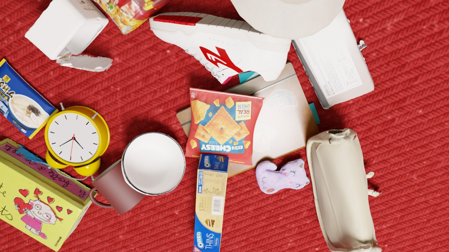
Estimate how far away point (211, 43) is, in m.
0.496
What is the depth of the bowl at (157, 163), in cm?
60.0
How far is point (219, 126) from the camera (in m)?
0.566
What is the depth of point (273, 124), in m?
0.602
